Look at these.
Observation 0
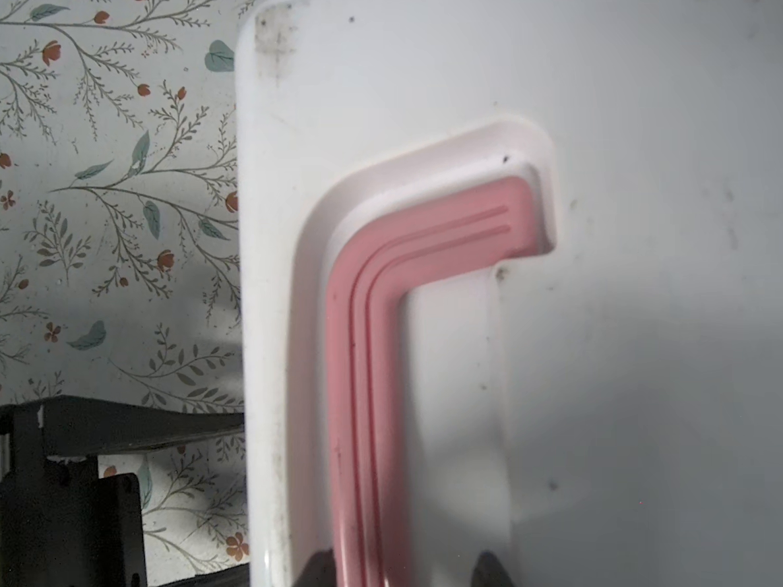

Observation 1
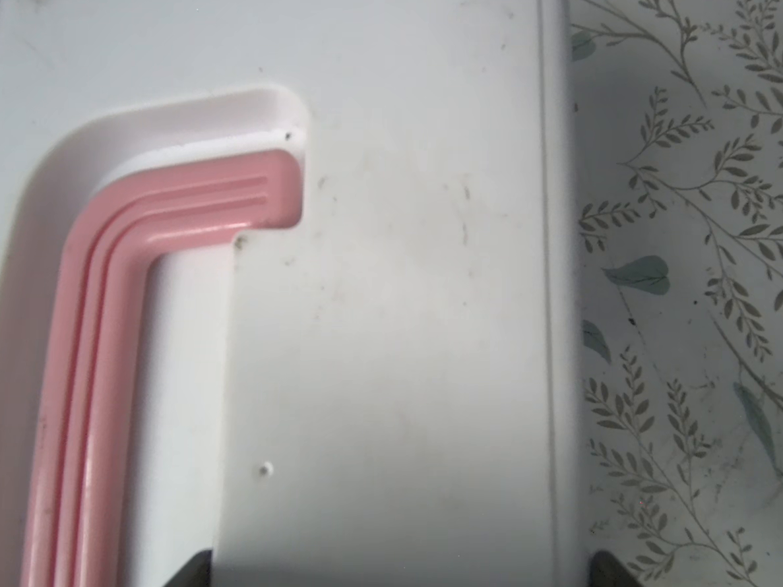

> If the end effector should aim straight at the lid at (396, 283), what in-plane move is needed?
0.0 centimetres left; 5.5 centimetres up
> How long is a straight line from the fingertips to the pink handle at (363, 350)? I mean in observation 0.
4.8 centimetres
